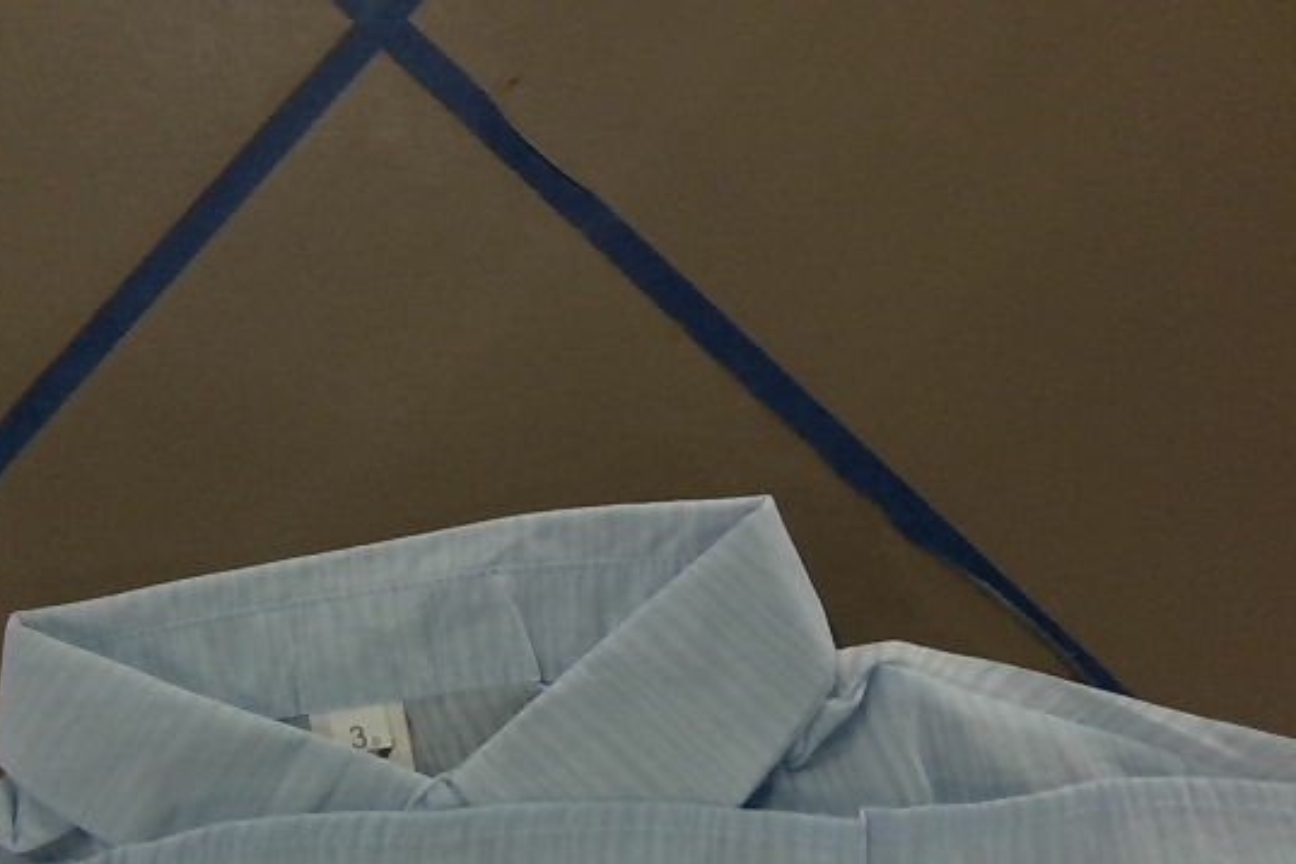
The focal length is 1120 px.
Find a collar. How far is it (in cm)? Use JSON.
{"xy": [664, 621], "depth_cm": 27.7}
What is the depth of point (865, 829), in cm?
27.1
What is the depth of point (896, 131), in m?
0.28
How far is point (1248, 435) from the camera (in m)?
0.27
